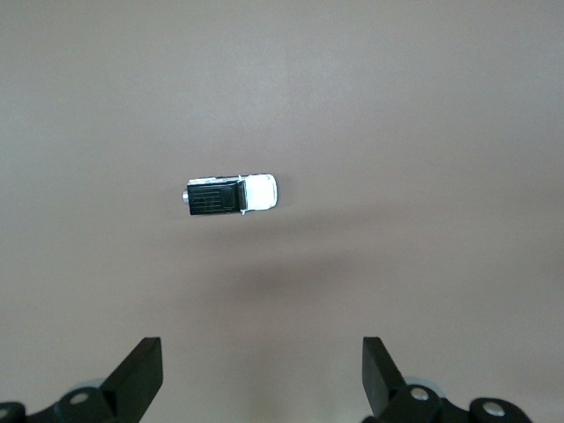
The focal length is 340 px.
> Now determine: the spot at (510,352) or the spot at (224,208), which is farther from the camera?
the spot at (510,352)
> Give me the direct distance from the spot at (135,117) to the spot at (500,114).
around 52.7 centimetres
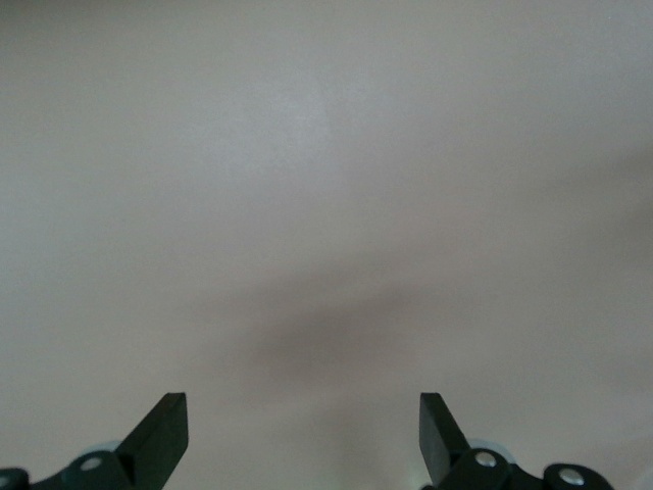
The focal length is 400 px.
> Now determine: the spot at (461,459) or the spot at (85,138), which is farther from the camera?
the spot at (85,138)
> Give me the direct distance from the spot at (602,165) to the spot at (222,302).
around 58.9 centimetres
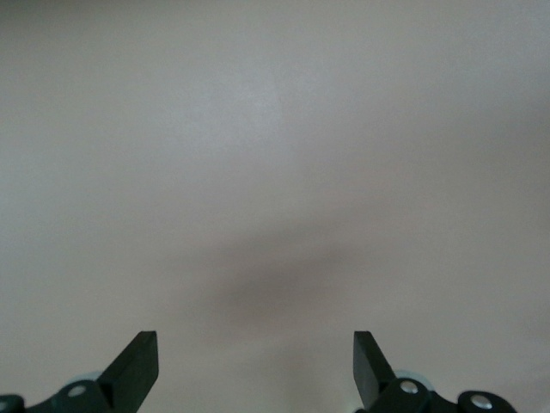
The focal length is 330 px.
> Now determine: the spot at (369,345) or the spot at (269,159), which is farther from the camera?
the spot at (269,159)
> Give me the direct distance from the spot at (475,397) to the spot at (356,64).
around 53.6 centimetres
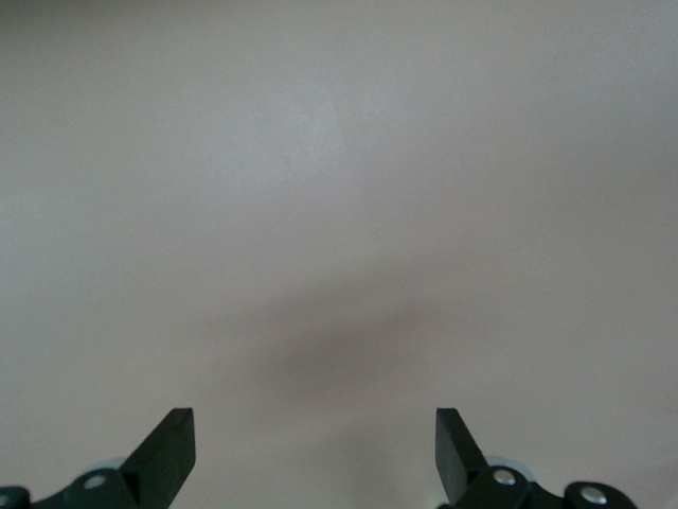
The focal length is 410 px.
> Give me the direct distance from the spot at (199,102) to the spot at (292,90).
around 12.3 centimetres
